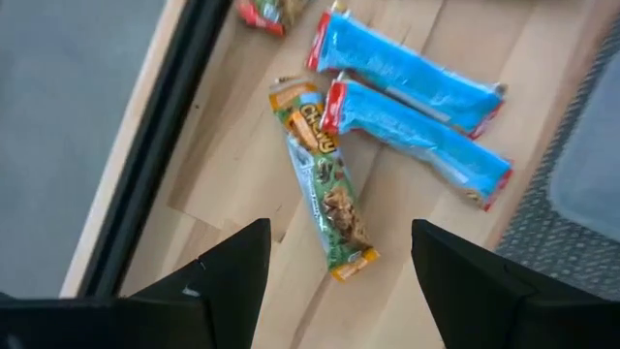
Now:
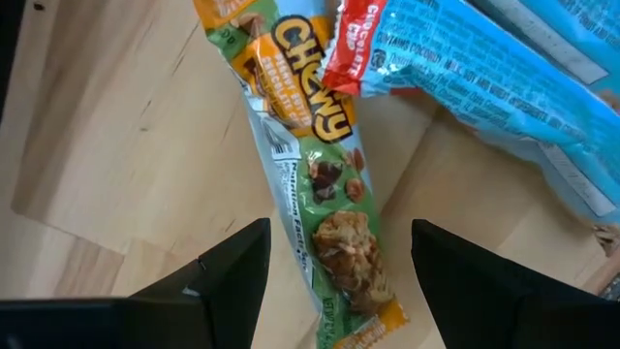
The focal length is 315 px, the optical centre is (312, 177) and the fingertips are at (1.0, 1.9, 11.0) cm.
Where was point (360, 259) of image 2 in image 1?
[345, 211]
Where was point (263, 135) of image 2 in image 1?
[295, 156]
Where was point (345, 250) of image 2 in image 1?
[337, 207]
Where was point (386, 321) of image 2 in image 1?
[367, 258]
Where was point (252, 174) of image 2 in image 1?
[290, 180]
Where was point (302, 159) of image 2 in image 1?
[315, 164]
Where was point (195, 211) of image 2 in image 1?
[259, 202]
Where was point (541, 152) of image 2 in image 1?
[425, 154]
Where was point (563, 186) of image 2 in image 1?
[441, 170]
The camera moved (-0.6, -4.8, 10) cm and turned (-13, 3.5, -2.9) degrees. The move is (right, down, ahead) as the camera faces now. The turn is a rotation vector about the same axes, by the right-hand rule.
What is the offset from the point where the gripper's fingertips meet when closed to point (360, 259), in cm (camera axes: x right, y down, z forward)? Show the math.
Match in image 1: (345, 211)
Lens distortion: small
Without the rotation = (345, 211) rotated by (13, -3.5, 2.9) degrees = (326, 140)
Disparity in y = 140 - 259 = -119 px
Pixels from centre = 140 - 177 = -37 px
Depth = (focal length · move down - pixels from centre · move ahead) / disparity = (315 · (-4.8) - (-37) · 10) / (-119) = (-1512 - (-370)) / (-119) = -1142 / (-119) = 9.6 cm
Right of the camera = (x - centre x) · depth / focal length = (360 - 312) · 9.6 / 315 = 1.5 cm
Down from the camera = (y - centre y) · depth / focal length = (259 - 177) · 9.6 / 315 = 2.5 cm
Offset = (right, down, depth) - fingertips = (1.5, 2.5, 9.6) - (1.0, 1.9, 11.0) = (0.5, 0.6, -1.4) cm
Between the fingers? yes
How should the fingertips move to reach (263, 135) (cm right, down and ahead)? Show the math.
Match in image 1: (295, 156)
Lens distortion: small
Without the rotation = (295, 156) rotated by (13, -3.5, 2.9) degrees = (277, 80)
Disparity in y = 80 - 135 = -55 px
Pixels from centre = 80 - 177 = -97 px
Depth = (focal length · move down - pixels from centre · move ahead) / disparity = (315 · (-4.8) - (-97) · 10) / (-55) = (-1512 - (-970)) / (-55) = -542 / (-55) = 9.9 cm
Right of the camera = (x - centre x) · depth / focal length = (263 - 312) · 9.9 / 315 = -1.5 cm
Down from the camera = (y - centre y) · depth / focal length = (135 - 177) · 9.9 / 315 = -1.3 cm
Offset = (right, down, depth) - fingertips = (-1.5, -1.3, 9.9) - (1.0, 1.9, 11.0) = (-2.5, -3.2, -1.1) cm
Between the fingers? no
